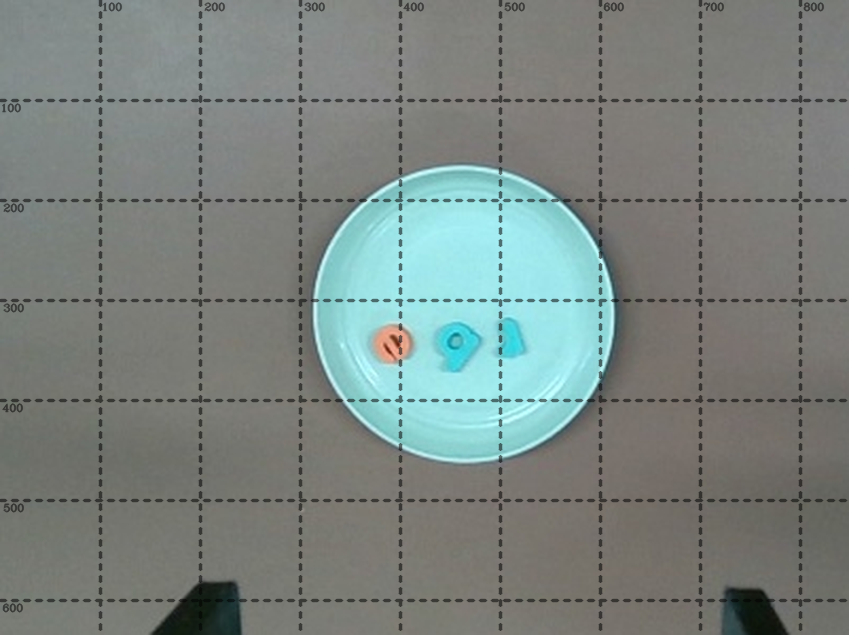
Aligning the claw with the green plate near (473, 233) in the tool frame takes 3.2 centimeters left and 6.4 centimeters up.
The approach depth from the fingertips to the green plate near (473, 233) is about 39.9 centimeters.
